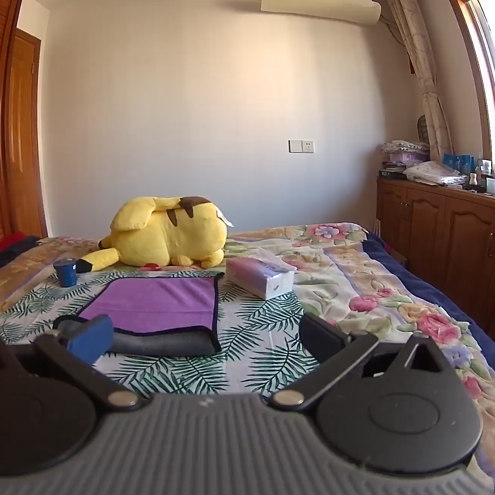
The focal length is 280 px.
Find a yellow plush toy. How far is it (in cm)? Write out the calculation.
Position in the image: (160, 231)
Edge pixels: (152, 197), (154, 263)
Size in pixels = √((154 - 152)² + (263 - 197)²) = 66 px
Actual size ≈ 21.5 cm
Depth = focal length · actual size / size in pixels = 280 · 21.5 / 66 = 91.2 cm
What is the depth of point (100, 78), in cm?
165.6
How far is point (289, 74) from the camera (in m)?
1.575
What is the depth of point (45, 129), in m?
1.776
